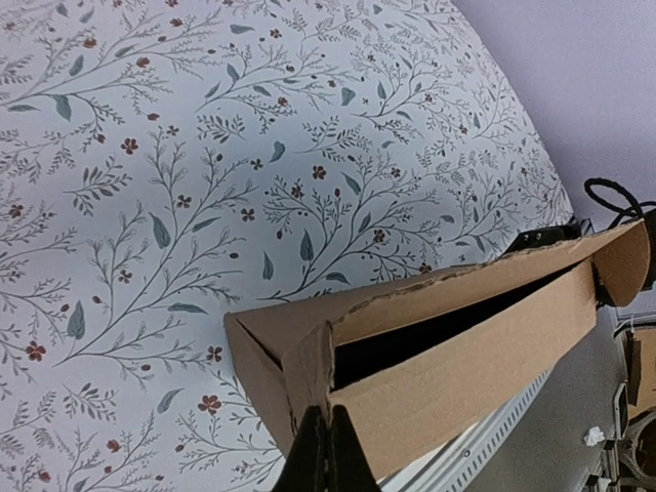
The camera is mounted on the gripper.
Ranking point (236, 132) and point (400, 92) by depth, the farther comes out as point (400, 92).
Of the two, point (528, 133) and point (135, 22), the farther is point (528, 133).
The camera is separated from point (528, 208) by 53.9 centimeters.
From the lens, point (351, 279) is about 36.0 centimeters away.
